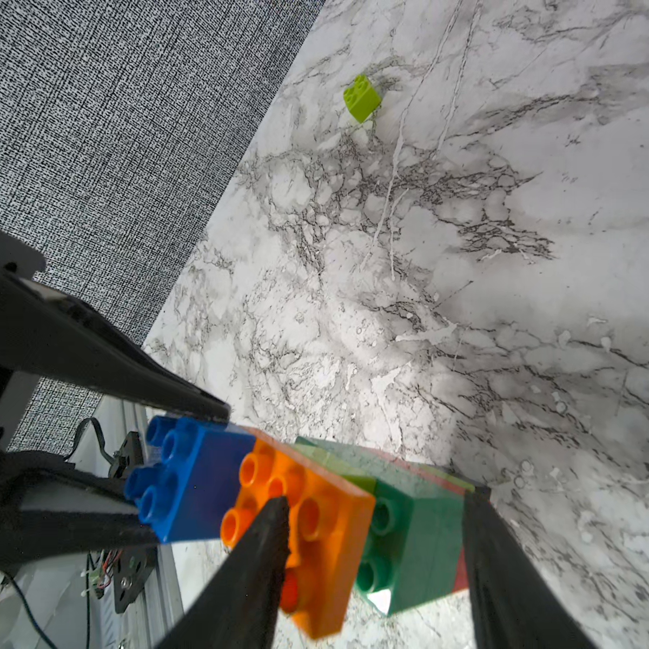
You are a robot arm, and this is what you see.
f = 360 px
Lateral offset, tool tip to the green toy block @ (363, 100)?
Left: 1.5 centimeters.
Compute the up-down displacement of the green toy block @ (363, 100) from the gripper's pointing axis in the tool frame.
Up: 10.5 centimeters.
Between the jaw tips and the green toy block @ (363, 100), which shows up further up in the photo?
The green toy block @ (363, 100).
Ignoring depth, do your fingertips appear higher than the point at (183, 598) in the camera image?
Yes.
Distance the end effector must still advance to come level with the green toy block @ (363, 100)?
36.7 centimeters.
